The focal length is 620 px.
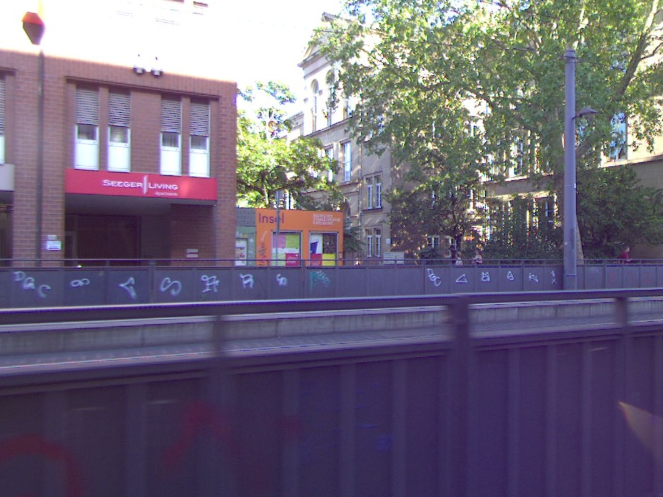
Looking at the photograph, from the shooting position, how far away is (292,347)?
920 centimetres

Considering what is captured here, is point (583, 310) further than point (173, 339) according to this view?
Yes

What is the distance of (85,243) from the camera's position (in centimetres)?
4337

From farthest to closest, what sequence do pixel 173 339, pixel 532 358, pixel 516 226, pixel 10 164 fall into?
pixel 516 226, pixel 10 164, pixel 173 339, pixel 532 358

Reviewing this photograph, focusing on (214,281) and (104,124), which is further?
(104,124)

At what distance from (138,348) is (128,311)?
2166mm

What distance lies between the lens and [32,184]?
64.7ft

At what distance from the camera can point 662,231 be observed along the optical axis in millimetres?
28921

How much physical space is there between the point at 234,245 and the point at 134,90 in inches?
269

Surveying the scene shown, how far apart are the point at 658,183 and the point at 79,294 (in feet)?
94.3

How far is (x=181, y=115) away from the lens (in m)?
21.4

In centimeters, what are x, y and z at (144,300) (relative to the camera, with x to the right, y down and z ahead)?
(-333, 92, 1204)

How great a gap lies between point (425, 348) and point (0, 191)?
1755cm

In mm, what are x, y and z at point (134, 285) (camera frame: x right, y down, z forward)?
(-3480, 651, 12032)

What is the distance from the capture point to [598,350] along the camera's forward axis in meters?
8.24

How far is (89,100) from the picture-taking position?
20.6m

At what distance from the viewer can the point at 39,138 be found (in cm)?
1980

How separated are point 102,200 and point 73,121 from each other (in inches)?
189

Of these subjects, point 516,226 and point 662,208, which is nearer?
point 516,226

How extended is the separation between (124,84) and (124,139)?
4.52 meters

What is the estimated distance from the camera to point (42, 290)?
37.6ft

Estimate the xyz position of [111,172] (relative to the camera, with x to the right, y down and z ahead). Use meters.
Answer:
(-6.66, -2.27, 20.65)

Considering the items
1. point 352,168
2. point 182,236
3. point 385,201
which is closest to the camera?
point 182,236
